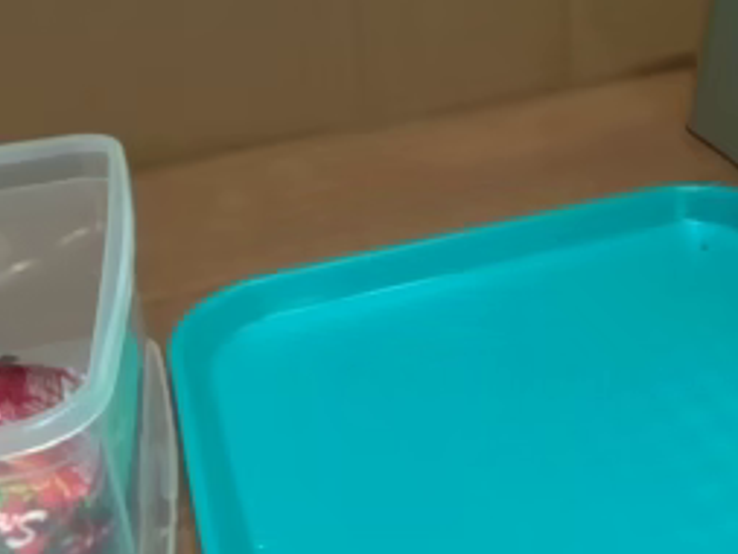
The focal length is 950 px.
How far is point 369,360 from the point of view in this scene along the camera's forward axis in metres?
0.408

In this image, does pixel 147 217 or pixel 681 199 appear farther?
pixel 147 217

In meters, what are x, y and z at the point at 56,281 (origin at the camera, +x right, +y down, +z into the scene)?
(-0.124, 0.002, 0.395)

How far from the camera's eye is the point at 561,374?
0.386 m

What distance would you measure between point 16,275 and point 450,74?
1.100 ft

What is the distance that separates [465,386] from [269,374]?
3.30 inches

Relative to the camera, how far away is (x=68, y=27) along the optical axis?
0.564 m

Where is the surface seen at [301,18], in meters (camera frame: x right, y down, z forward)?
(-0.039, -0.156, 0.592)

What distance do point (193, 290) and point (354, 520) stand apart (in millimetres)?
187

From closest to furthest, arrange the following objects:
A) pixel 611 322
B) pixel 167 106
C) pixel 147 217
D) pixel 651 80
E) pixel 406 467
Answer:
pixel 406 467 < pixel 611 322 < pixel 147 217 < pixel 167 106 < pixel 651 80

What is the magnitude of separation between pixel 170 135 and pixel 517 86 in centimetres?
23.1

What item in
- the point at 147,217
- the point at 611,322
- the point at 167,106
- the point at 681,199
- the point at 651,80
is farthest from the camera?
the point at 651,80

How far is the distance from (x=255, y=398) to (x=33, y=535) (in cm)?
15.5

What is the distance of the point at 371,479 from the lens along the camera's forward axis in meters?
0.347

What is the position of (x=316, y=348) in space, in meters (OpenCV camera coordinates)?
(-0.022, 0.032, 0.421)

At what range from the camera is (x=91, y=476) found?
0.241 m

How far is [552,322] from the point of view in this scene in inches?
16.43

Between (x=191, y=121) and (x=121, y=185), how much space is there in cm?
27.3

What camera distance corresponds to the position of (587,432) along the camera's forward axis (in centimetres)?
35.5

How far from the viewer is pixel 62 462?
235 millimetres

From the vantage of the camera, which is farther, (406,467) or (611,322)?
(611,322)

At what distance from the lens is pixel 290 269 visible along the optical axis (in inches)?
17.66

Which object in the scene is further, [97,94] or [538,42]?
[538,42]
